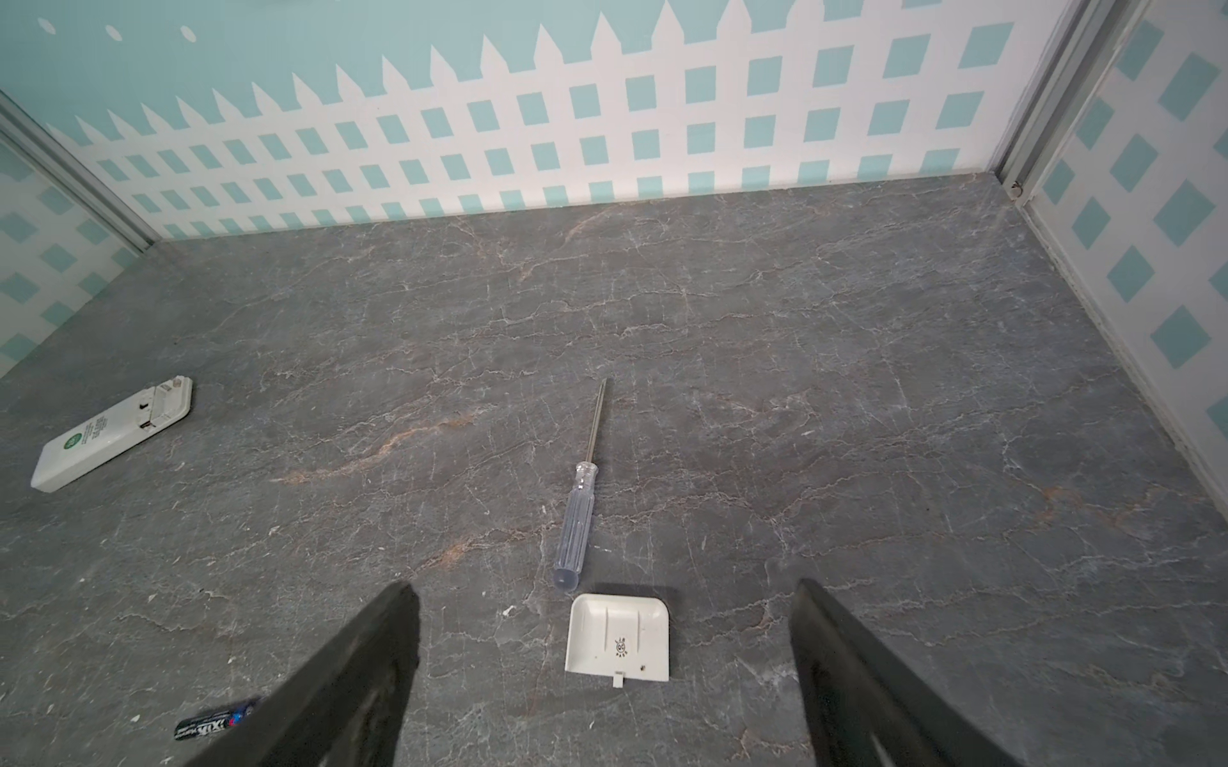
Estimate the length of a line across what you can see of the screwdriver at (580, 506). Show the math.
Real size ~ 14.7 cm
Endpoints: (563, 591), (606, 379)
Apparent size = sqrt((606 - 563)**2 + (591 - 379)**2) = 216 px
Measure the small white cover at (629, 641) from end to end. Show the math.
Real size ~ 5.5 cm
Endpoints: (568, 637), (668, 644)
Apparent size = sqrt((668 - 568)**2 + (644 - 637)**2) = 100 px
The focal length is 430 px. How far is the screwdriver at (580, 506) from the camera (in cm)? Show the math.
Distance = focal length * real size / apparent size = 430 * 14.7 / 216 = 29.3 cm
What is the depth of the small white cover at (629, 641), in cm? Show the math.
Distance = focal length * real size / apparent size = 430 * 5.5 / 100 = 23.6 cm
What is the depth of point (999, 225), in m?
0.363
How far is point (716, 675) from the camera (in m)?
0.222
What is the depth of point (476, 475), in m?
0.318
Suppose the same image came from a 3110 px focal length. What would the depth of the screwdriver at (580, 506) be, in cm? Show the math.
Distance = focal length * real size / apparent size = 3110 * 14.7 / 216 = 211.7 cm
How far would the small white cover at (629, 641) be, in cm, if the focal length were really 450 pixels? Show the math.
Distance = focal length * real size / apparent size = 450 * 5.5 / 100 = 24.8 cm
